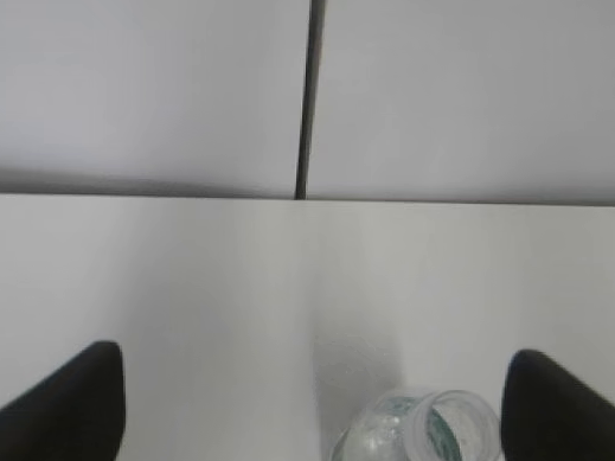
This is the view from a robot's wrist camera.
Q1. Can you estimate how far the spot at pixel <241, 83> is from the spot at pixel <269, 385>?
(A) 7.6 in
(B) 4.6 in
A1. A

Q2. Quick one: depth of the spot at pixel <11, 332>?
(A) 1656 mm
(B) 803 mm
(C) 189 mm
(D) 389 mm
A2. D

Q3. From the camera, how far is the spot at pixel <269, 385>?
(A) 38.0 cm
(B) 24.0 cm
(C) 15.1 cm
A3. A

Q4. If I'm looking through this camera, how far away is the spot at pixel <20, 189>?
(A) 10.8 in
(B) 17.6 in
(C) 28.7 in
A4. B

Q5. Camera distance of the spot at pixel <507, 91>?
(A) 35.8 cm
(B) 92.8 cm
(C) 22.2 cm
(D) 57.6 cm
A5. A

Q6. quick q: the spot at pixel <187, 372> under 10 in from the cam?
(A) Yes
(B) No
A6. B

